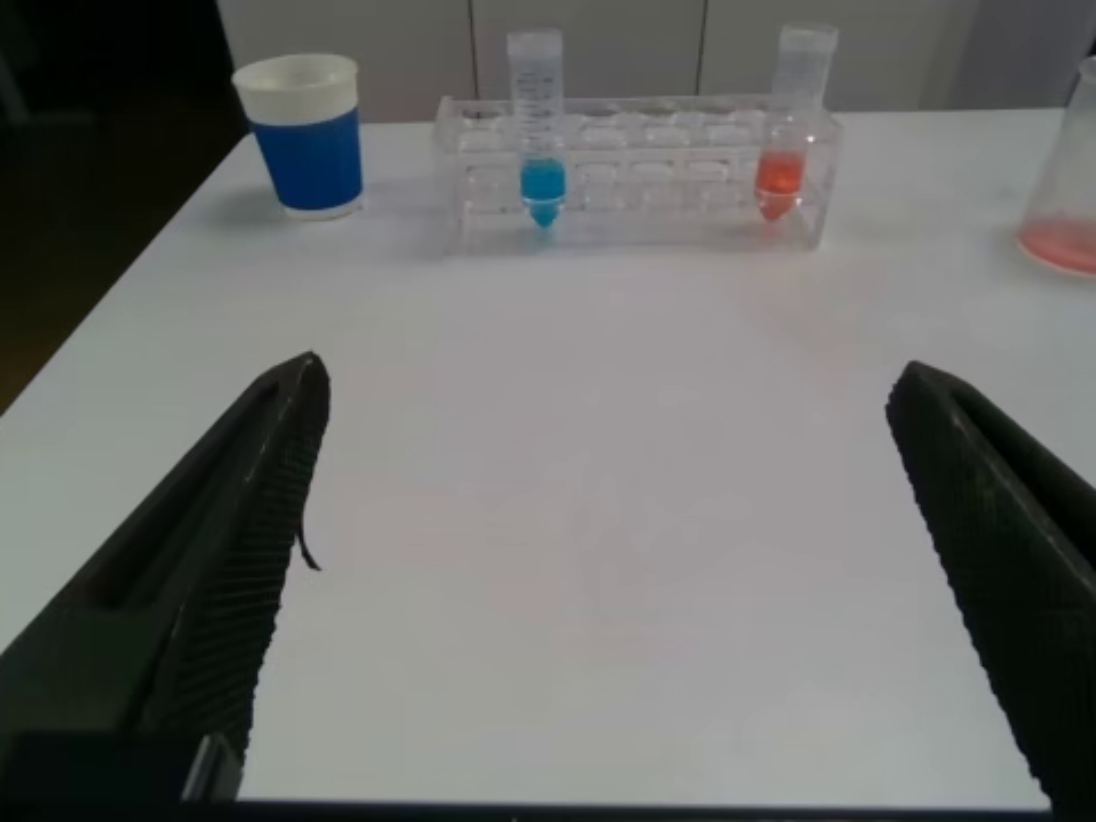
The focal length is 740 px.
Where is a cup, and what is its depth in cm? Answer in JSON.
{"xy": [281, 87], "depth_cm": 44.1}
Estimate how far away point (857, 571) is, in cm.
27.6
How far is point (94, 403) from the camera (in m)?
0.363
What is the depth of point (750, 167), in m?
0.445
